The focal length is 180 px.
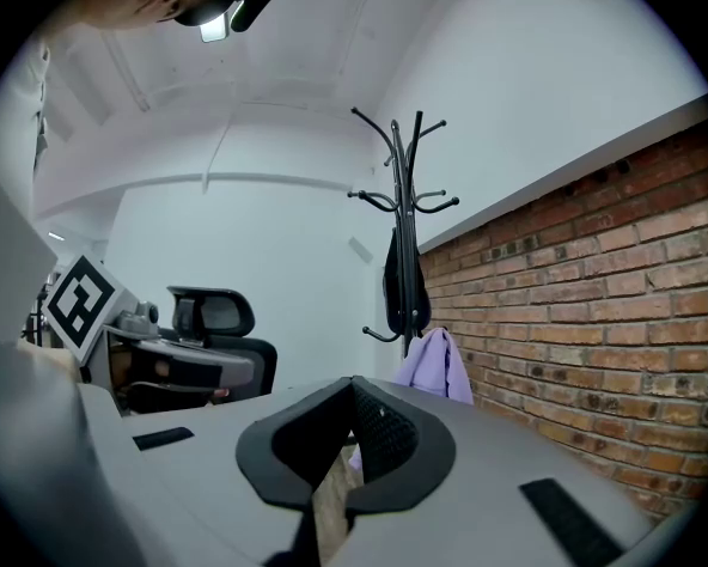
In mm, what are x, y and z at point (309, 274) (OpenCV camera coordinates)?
(-313, -64, 1236)

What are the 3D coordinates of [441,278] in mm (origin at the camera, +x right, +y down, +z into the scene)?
(445, -29, 868)

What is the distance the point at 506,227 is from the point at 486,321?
352mm

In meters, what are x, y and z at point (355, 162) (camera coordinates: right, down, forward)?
(0.023, -1.094, 1.462)

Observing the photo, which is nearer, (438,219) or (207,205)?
(438,219)

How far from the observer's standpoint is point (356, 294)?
51.33 inches

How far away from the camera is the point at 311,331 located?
3.841ft

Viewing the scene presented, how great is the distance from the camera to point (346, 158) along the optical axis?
4.717 ft

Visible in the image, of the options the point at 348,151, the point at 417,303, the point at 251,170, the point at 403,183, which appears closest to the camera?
the point at 417,303

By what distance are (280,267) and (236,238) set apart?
0.398m

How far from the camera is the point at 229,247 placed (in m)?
1.110

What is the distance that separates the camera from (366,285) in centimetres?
133.2

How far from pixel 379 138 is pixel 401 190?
1434mm

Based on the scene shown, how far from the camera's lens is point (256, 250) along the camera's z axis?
1.161m

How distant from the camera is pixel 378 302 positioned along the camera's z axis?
1223 mm

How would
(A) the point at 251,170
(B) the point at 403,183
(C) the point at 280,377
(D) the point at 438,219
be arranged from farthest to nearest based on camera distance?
(A) the point at 251,170, (C) the point at 280,377, (D) the point at 438,219, (B) the point at 403,183

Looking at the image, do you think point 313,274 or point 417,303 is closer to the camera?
point 417,303

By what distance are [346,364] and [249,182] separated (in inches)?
62.35

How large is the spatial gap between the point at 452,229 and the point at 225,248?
4.495 ft

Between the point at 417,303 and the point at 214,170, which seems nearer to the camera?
the point at 417,303

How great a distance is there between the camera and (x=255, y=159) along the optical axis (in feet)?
3.990

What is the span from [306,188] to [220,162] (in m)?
0.796

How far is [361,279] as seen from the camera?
52.64 inches
